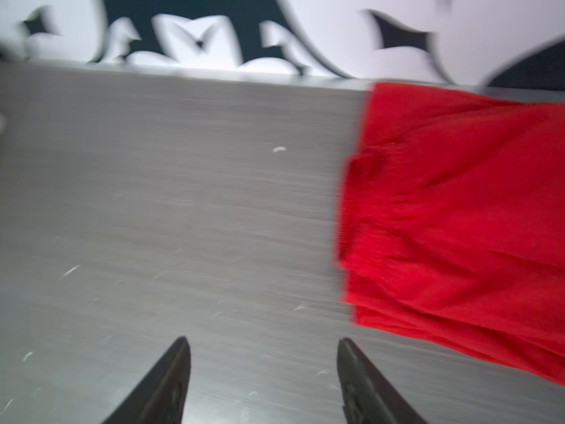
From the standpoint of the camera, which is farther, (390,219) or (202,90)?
(202,90)

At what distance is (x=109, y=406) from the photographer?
28.3 cm

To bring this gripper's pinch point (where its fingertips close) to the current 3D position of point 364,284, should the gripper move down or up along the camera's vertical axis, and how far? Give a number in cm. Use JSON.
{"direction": "down", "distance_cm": 2.7}

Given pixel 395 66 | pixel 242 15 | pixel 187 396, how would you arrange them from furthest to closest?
pixel 395 66, pixel 242 15, pixel 187 396

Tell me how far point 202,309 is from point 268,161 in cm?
21.6

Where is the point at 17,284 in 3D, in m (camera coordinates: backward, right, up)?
(-0.326, -0.400, -0.103)

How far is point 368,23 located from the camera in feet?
1.048

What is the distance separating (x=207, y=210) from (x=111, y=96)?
27.8cm

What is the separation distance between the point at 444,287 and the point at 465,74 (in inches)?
11.59

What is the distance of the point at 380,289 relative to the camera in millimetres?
274

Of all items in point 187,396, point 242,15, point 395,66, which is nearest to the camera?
point 187,396

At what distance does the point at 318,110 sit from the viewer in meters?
0.376

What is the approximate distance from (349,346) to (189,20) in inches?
17.21

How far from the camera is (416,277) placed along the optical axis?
0.856 ft

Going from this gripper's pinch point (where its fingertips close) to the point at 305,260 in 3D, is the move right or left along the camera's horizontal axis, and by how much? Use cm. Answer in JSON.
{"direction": "right", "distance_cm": 3.7}

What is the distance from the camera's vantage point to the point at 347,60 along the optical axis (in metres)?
0.371

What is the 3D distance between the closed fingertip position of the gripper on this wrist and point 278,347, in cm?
22.7

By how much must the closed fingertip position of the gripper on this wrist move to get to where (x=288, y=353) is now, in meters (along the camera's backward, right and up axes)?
(-0.198, 0.015, -0.112)

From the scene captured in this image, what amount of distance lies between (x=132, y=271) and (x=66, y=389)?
0.160 meters

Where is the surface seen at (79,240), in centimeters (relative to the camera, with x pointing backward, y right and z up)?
(-33.9, -31.1, -4.1)

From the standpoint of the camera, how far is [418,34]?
325mm

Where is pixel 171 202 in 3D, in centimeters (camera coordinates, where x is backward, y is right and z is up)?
(-34.8, -17.0, 1.2)

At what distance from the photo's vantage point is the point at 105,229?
0.342 meters

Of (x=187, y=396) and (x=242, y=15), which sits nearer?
(x=187, y=396)

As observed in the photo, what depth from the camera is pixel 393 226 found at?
0.283 metres

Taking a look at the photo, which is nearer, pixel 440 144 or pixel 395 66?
pixel 440 144

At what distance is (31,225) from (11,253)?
47 mm
